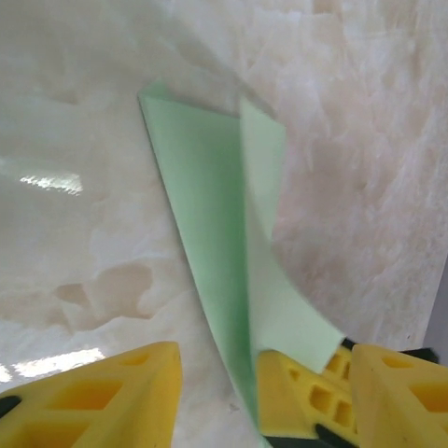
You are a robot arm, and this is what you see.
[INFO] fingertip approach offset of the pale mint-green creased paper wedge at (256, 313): 62 mm.
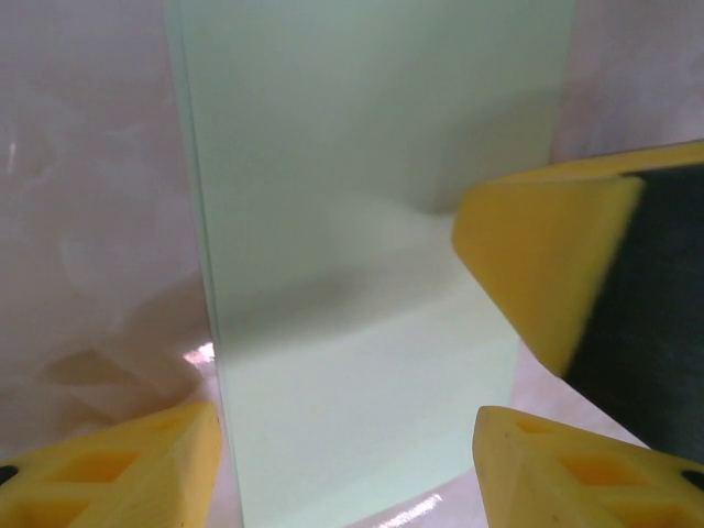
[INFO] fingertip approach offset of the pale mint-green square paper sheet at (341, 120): 24 mm.
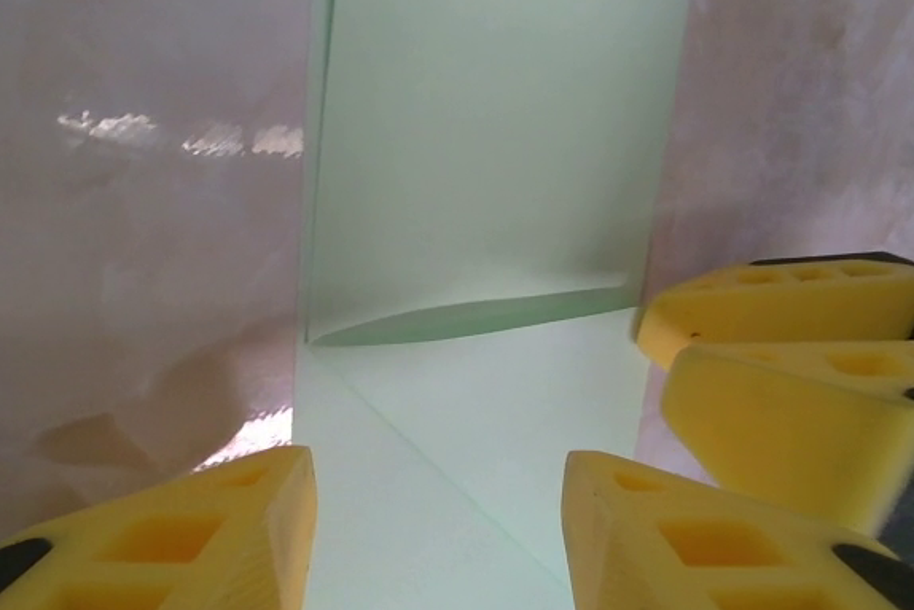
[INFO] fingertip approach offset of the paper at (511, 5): 56 mm.
